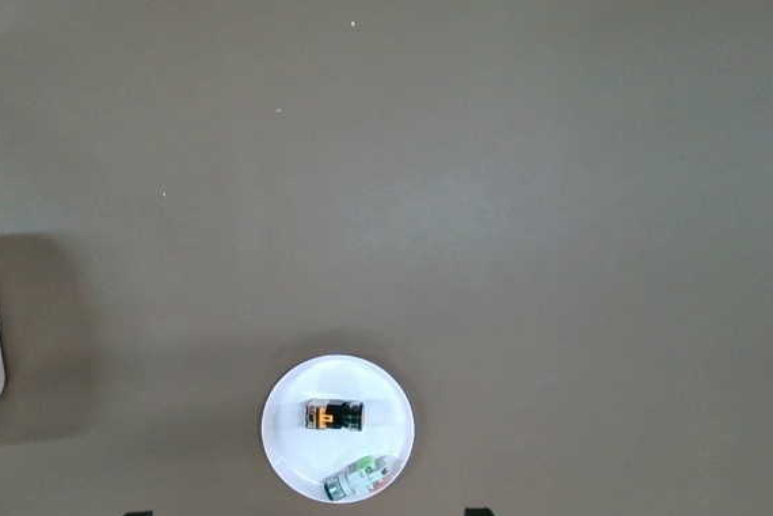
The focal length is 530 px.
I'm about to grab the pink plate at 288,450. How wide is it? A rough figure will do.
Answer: About 19 centimeters
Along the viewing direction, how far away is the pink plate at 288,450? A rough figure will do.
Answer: About 65 centimeters
